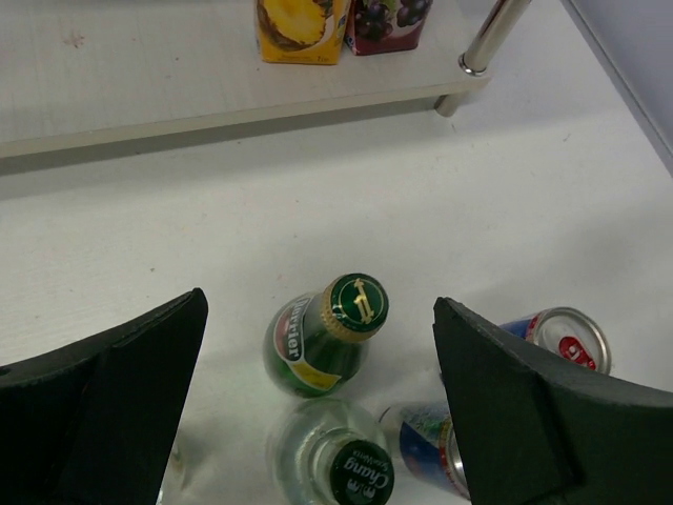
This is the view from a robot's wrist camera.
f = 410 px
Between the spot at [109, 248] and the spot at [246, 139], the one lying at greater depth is the spot at [246, 139].
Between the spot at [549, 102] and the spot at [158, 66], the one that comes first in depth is the spot at [158, 66].
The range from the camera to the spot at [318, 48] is 13.6 inches.
